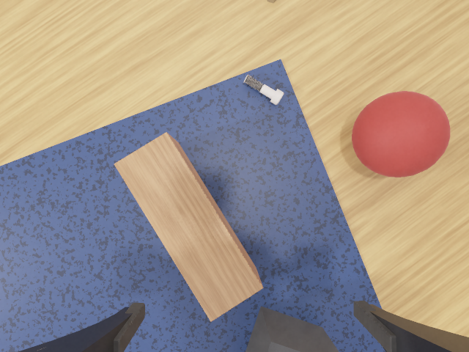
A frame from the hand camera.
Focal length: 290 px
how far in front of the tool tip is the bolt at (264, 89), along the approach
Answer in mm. Along the gripper's pointing direction, the bolt at (264, 89) lies ahead of the fingertips by 107 mm.
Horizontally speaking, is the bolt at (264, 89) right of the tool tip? yes
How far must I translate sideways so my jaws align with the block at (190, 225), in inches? The side-to-side move that centers the gripper on the block at (190, 225) is 1.5 in left.
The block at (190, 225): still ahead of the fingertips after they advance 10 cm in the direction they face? no
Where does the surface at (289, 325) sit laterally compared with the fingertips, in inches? The arm's lateral step to align the jaws with the surface at (289, 325) is 1.5 in right.
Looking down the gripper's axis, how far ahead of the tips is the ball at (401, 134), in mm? The gripper's remaining advance to be level with the ball at (401, 134) is 55 mm.
